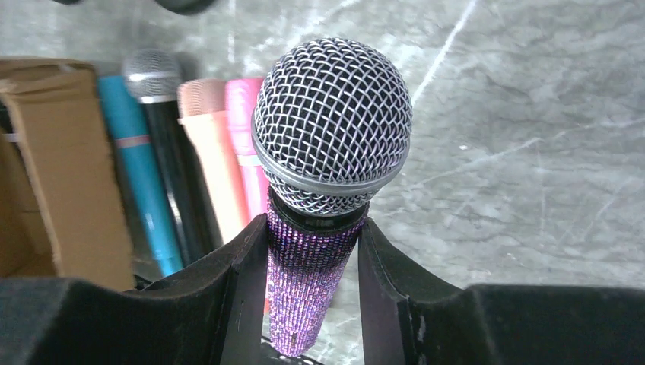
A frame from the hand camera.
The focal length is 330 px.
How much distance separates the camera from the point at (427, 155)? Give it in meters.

Looks like 0.249 m.

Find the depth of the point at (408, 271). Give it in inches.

I'd say 3.3 in.

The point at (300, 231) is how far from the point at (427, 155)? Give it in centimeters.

Roughly 16.0 cm in a straight line.

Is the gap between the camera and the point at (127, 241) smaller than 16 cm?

Nope.

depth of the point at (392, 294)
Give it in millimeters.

Close to 63 mm.

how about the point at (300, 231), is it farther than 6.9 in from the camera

Nope.

